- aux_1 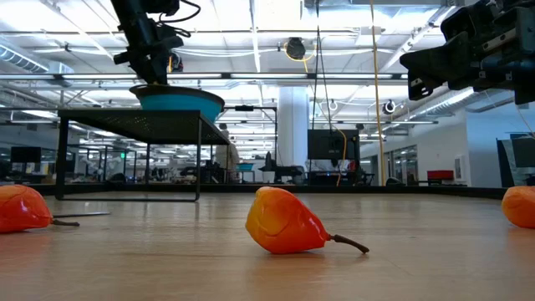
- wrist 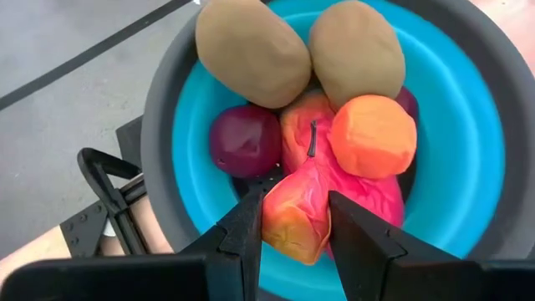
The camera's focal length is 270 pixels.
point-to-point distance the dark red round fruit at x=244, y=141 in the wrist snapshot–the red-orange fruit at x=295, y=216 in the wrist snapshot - 3.0 in
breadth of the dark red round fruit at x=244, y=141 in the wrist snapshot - 1.7 in
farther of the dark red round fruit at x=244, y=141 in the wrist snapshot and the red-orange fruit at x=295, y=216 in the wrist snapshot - The dark red round fruit
